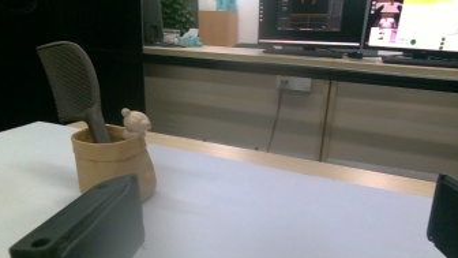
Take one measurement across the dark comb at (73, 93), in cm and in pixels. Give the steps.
Actual size ≈ 5.0 cm
Edge pixels: (55, 99), (98, 85)
Size in the image = √((98 − 55)² + (99 − 85)²) = 45 px
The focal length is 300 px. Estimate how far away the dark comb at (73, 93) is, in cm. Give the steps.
Distance = focal length × actual size / size in the image = 300 × 5.0 / 45 = 33.3 cm
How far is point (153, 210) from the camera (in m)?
0.331
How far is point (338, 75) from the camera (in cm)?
111.3
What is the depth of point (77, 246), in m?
0.058
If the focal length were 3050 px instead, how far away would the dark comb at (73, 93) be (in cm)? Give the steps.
Distance = focal length × actual size / size in the image = 3050 × 5.0 / 45 = 338.9 cm
